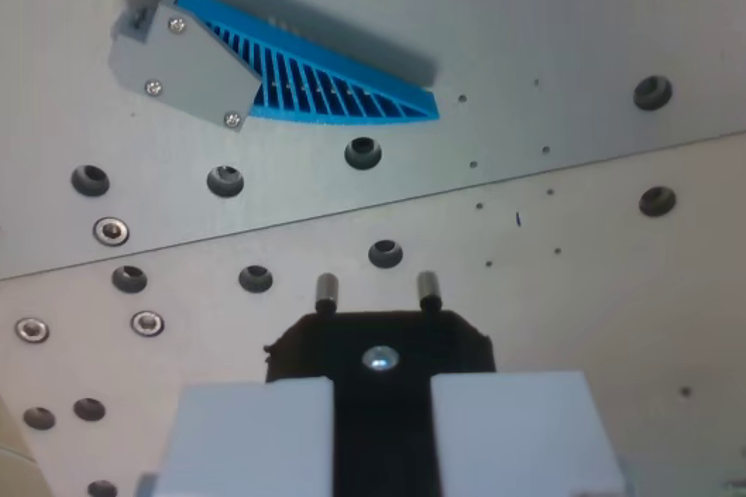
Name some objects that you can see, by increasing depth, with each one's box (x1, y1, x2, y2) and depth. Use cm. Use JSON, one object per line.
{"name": "silver bolt", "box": [93, 217, 130, 247], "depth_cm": 43.9}
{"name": "silver bolt", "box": [131, 311, 165, 337], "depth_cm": 46.7}
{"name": "silver bolt", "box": [14, 318, 49, 343], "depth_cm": 46.8}

